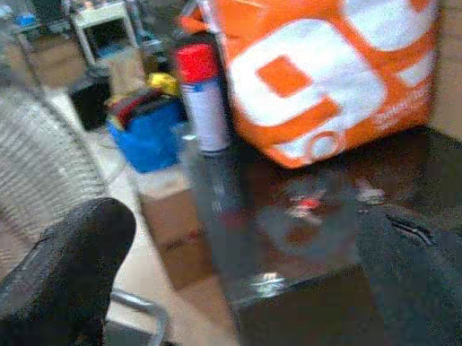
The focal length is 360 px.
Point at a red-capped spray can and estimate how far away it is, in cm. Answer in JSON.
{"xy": [196, 64], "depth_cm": 61.0}
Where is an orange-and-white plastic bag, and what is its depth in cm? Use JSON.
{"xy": [330, 55], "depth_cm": 50.8}
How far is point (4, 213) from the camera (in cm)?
42.7
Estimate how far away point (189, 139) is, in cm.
78.8
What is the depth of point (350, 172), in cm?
56.5
